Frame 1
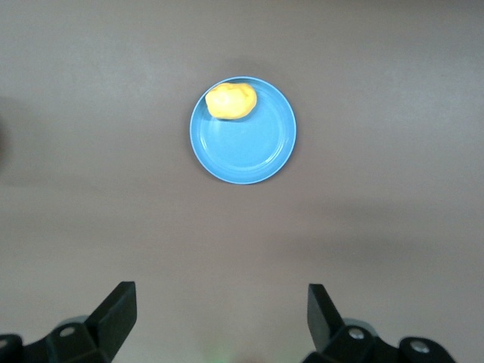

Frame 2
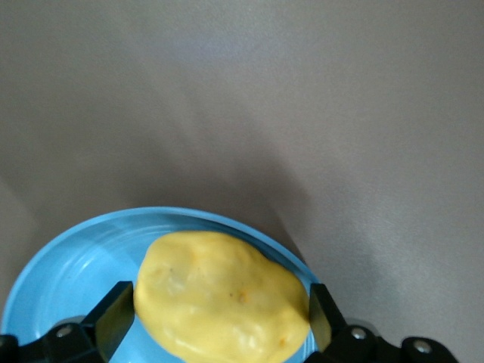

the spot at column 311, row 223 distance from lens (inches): 6.7
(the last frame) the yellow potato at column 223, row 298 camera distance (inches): 4.9
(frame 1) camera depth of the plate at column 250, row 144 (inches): 22.2
